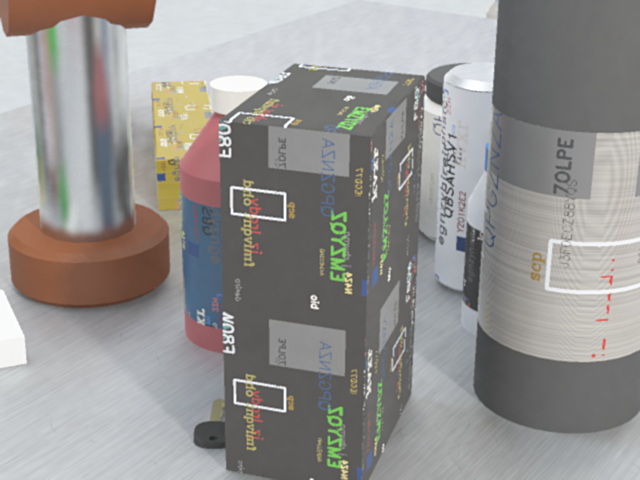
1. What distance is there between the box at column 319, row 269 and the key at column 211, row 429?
Around 126 mm.
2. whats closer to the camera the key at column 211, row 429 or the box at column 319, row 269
The box.
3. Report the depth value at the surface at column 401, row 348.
Around 617 mm.
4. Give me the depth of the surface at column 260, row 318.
Around 553 mm.
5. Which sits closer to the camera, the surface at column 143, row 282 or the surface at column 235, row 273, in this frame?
The surface at column 235, row 273.
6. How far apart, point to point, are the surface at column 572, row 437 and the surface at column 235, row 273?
Around 194 mm.
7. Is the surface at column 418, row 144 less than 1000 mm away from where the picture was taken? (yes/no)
Yes.
